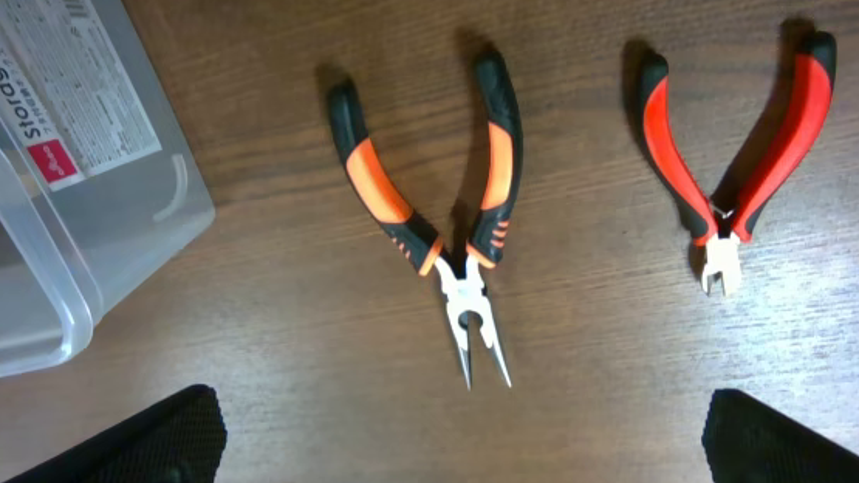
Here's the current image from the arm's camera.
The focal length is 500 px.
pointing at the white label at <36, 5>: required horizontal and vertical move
left by 14.6 centimetres, then up by 7.0 centimetres

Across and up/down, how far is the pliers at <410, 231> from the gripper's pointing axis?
left by 2.4 centimetres, then down by 2.3 centimetres

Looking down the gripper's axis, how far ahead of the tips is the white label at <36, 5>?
11.3 centimetres

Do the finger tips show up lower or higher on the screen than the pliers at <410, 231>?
lower

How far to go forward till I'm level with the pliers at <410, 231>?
13.0 centimetres

